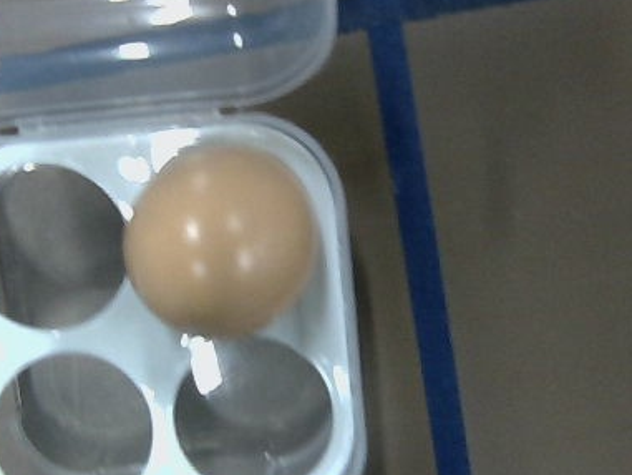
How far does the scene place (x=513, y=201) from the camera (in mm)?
225

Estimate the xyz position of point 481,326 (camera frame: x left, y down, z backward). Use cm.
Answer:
(-4.8, 2.6, -22.7)

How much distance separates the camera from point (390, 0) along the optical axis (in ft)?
0.714

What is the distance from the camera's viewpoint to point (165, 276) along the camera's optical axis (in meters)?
0.167

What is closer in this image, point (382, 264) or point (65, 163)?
point (65, 163)

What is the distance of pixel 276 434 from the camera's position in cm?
22.0

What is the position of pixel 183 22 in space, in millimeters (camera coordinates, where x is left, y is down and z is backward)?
(37, -60, -214)

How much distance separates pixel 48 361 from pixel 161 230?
7.1 cm

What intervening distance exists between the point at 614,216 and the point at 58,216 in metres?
0.159

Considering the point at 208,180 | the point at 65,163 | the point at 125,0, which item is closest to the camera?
the point at 208,180

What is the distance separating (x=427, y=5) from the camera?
218 millimetres

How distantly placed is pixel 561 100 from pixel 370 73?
2.15 inches

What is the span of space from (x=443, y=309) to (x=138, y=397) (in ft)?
0.301

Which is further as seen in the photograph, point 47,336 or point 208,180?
point 47,336

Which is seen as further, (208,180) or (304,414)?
(304,414)

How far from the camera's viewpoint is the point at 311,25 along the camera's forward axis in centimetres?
21.6

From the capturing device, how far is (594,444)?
0.232 m

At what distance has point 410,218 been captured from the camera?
22.3 cm

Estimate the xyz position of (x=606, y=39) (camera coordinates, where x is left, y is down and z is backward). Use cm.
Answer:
(-8.1, -5.6, -22.1)

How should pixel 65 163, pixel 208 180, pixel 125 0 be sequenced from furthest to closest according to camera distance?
pixel 125 0
pixel 65 163
pixel 208 180

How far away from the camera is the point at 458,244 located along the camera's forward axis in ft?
0.738

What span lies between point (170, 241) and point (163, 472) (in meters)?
0.068
